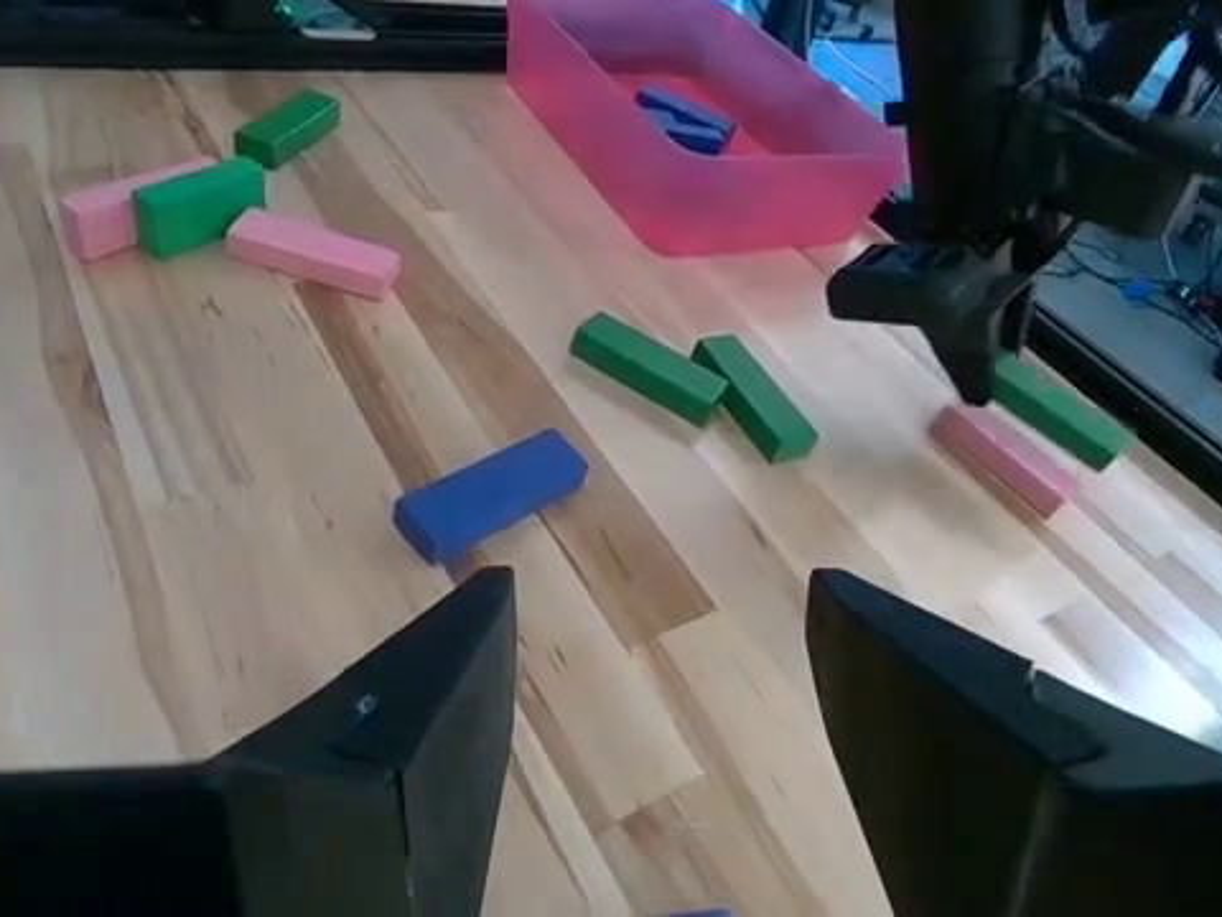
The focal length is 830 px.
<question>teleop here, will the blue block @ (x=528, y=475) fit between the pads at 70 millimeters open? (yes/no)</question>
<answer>yes</answer>
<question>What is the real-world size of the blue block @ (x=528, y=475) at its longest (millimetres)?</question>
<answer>~76 millimeters</answer>
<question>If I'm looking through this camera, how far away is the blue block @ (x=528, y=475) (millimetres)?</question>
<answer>~319 millimeters</answer>
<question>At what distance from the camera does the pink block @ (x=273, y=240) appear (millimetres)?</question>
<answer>~381 millimeters</answer>
